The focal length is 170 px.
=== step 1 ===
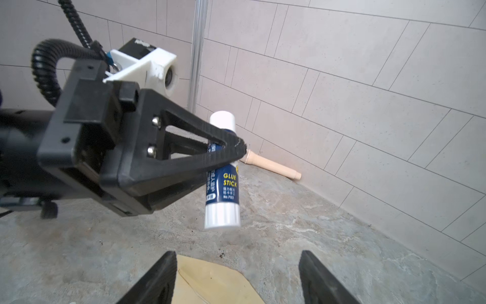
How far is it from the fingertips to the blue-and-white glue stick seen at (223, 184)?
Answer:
45 millimetres
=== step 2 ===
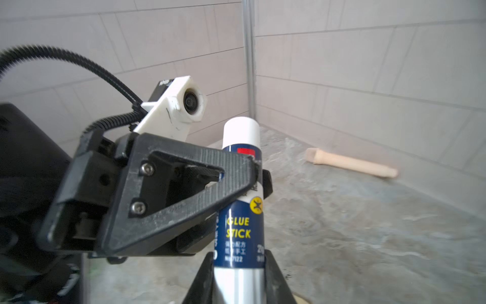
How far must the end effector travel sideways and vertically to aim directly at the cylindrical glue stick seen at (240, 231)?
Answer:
4 millimetres right, 27 millimetres up
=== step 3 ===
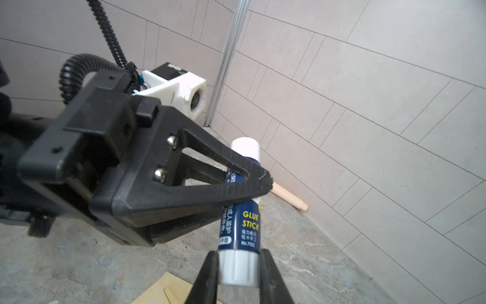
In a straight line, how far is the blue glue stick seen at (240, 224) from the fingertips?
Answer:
19 millimetres
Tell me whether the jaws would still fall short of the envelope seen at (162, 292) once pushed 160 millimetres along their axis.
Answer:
no
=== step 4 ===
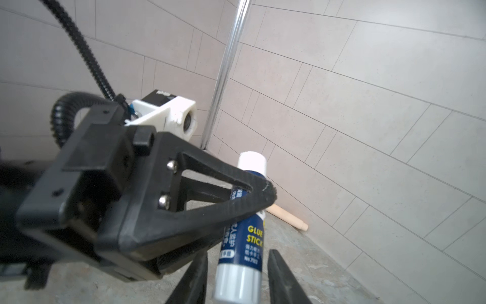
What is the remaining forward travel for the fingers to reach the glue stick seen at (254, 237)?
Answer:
7 millimetres
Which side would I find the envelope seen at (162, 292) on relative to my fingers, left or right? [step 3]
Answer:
left
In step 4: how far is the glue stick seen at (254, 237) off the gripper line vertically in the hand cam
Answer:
10 millimetres up
